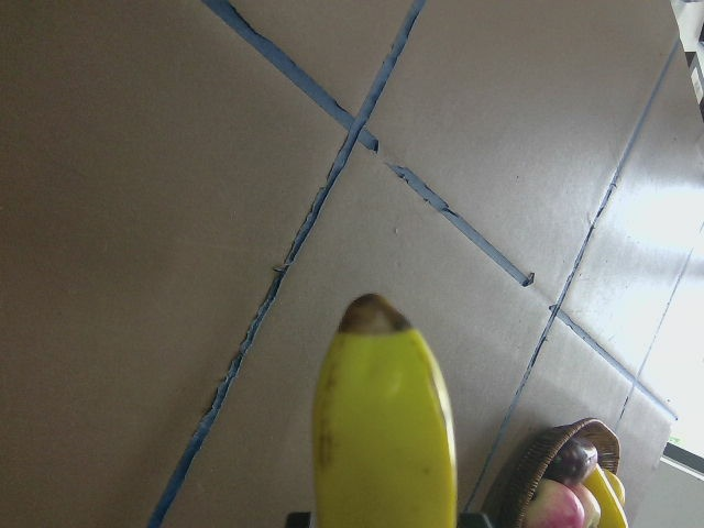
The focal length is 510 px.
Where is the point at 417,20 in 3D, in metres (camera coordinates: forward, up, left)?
(0.365, 0.176, -0.046)

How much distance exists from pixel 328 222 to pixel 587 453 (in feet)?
1.672

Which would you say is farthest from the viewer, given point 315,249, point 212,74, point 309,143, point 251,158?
point 315,249

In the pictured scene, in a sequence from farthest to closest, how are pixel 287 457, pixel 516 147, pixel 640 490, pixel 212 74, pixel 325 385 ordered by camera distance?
pixel 640 490, pixel 516 147, pixel 287 457, pixel 212 74, pixel 325 385

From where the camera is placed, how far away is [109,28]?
24.1 centimetres

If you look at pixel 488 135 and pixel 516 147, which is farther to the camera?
pixel 516 147

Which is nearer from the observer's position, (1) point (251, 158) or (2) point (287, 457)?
(1) point (251, 158)

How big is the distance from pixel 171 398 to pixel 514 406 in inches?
17.27

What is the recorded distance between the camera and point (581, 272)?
64.5 cm

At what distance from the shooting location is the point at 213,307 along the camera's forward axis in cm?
31.6

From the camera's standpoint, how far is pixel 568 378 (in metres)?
0.699

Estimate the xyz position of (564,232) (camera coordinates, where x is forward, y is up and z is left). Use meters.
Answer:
(0.590, 0.040, -0.245)

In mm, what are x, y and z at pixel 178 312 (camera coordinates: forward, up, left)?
(302, -27, 102)

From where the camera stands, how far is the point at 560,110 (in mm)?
518

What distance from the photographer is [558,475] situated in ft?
2.100

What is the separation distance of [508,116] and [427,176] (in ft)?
0.376

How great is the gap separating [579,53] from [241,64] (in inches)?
15.04

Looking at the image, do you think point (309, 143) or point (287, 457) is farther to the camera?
point (287, 457)

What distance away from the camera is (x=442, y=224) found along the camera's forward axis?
0.441 meters

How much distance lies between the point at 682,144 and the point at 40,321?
2.805 feet

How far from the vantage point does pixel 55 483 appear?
0.279 m

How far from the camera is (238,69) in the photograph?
0.945 feet

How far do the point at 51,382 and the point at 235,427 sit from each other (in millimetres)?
126
